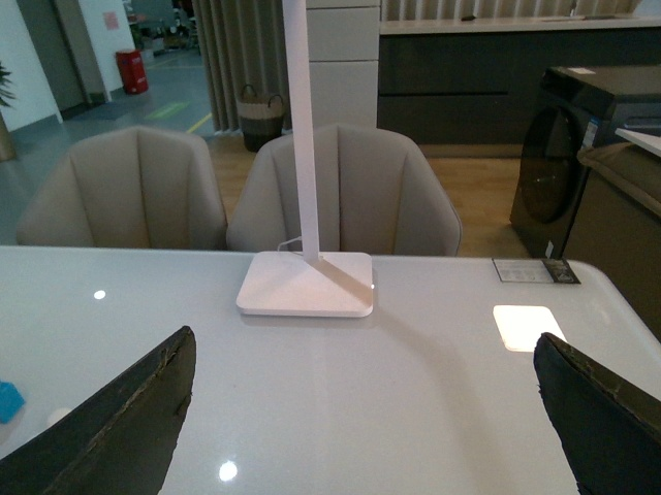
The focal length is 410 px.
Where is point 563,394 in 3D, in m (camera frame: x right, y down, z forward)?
(0.050, 0.031, 0.088)

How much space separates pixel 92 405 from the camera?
0.233ft

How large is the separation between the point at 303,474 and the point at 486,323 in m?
0.367

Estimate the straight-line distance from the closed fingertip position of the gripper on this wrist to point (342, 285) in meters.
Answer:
0.610

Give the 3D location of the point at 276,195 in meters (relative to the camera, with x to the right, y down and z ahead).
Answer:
(-0.120, -0.126, 0.909)

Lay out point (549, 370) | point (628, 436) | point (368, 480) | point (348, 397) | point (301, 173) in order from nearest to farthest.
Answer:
point (628, 436) < point (549, 370) < point (368, 480) < point (348, 397) < point (301, 173)

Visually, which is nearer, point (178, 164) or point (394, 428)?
point (394, 428)

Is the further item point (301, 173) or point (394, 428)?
point (301, 173)

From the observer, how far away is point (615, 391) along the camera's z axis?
0.076 m

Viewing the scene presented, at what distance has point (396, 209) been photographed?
0.924 m

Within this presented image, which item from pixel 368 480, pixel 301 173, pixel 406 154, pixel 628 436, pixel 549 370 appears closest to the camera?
pixel 628 436

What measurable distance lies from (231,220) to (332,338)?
1.272 feet

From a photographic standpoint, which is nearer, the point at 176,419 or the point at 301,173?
the point at 176,419

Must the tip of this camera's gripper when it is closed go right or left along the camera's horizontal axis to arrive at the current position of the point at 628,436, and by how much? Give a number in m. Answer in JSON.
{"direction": "right", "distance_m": 0.044}

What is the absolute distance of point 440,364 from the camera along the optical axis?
1.905 ft

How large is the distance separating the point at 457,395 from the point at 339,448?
0.170 m

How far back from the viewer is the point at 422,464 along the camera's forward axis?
0.459m

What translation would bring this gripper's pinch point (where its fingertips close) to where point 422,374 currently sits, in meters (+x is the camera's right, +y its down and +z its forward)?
(0.119, 0.146, 0.465)

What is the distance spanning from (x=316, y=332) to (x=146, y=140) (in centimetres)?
65.3

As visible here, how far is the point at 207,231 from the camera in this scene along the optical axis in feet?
3.038

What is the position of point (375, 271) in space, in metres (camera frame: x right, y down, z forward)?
(0.084, 0.037, 0.781)

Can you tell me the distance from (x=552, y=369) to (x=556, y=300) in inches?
27.12

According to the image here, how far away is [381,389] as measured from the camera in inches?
21.54

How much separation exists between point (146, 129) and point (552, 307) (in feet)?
3.103

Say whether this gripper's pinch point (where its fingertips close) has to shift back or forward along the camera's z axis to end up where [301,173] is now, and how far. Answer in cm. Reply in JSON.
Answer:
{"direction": "forward", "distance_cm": 54.9}

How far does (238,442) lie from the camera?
48.5cm

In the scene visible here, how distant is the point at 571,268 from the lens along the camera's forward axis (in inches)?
30.07
